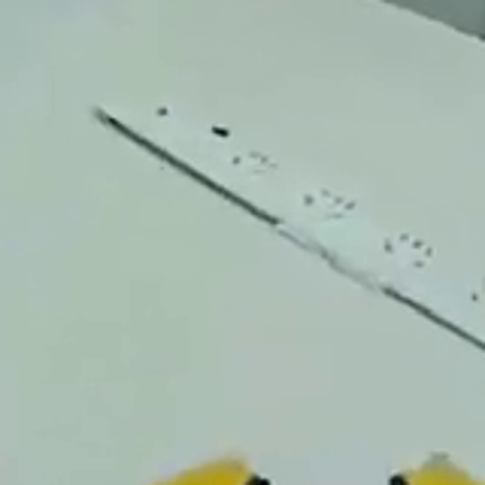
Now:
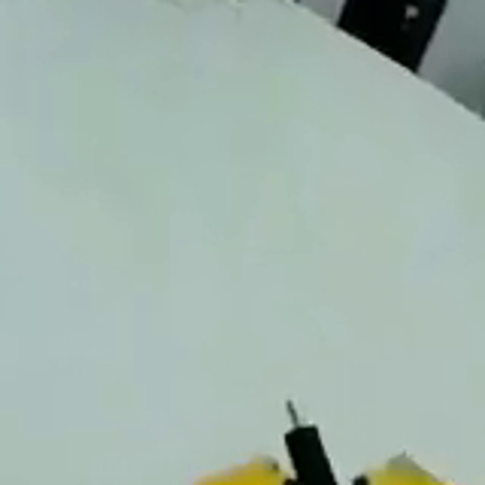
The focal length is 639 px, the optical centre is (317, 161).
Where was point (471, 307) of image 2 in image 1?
[107, 41]
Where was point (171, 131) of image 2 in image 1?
out of view
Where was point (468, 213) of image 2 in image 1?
out of view
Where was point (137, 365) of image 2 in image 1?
out of view
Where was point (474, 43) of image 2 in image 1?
out of view
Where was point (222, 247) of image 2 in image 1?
out of view
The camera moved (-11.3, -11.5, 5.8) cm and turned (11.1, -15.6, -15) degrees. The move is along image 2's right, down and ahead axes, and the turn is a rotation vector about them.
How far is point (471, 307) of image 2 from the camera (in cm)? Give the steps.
Same point in image 1: (107, 41)
Lens distortion: too large to triangulate
Estimated depth: about 40.4 cm
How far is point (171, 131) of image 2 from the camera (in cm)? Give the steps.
Same point in image 1: out of view, so can't triangulate
Estimated depth: about 47.3 cm
